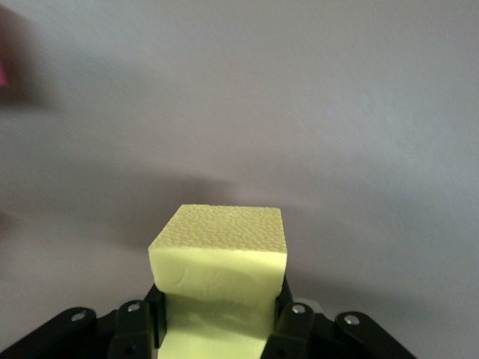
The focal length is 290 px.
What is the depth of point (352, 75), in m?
0.22
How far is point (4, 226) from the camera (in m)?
0.23
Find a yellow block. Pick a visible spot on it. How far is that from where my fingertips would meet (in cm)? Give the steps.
Where the fingertips would meet: pixel (223, 292), depth: about 16.4 cm
Yellow block: pixel (218, 256), depth: about 12.1 cm
Ahead = object depth - fingertip depth = 12.1 - 16.4 = -4.3 cm
Right of the fingertips: about 0.1 cm
Down from the fingertips: about -3.2 cm
Straight-line distance = sqrt(ahead^2 + right^2 + down^2) = sqrt((-4.3)^2 + 0.1^2 + (-3.2)^2) = 5.4 cm
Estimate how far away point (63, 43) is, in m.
0.20
